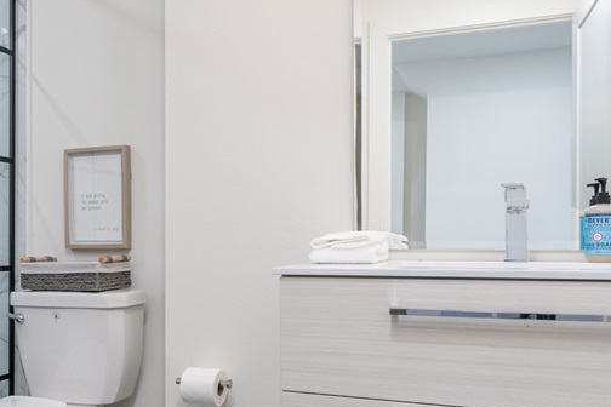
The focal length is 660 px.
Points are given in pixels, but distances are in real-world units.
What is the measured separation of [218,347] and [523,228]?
2.89 feet

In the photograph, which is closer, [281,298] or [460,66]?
[281,298]

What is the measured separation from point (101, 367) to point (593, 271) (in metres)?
1.38

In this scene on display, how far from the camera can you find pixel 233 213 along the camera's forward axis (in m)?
1.96

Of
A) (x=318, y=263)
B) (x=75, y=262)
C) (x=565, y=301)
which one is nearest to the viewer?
(x=565, y=301)

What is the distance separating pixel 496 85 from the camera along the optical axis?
1849 mm

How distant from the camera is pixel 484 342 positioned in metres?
1.43

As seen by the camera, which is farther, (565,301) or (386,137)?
(386,137)

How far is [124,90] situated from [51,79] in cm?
31

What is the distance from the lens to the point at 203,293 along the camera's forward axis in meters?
1.97

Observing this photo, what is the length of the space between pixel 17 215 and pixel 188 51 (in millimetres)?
925

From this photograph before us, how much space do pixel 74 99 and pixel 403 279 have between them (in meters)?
1.43

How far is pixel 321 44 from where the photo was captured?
192cm

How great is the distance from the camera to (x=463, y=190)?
1835 mm

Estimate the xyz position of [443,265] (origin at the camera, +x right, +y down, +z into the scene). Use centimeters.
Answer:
(28, 14, 150)

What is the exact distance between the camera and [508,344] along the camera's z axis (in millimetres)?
1418

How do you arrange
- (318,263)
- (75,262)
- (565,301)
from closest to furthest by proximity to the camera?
(565,301)
(318,263)
(75,262)

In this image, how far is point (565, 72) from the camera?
1813mm

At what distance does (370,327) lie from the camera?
1500 millimetres

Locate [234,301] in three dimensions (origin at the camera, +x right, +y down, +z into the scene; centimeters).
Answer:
(-22, 29, 195)

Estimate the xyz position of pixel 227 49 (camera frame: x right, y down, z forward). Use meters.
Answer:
(-0.24, -0.46, 2.00)

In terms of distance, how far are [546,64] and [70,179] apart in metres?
1.52
